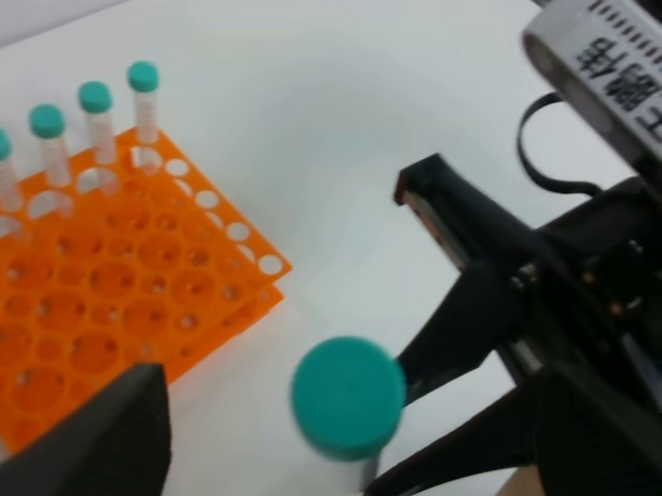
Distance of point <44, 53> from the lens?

I'd estimate 52 cm.

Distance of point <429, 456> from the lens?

I'd estimate 20 cm.

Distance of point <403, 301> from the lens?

I'd estimate 47 cm.

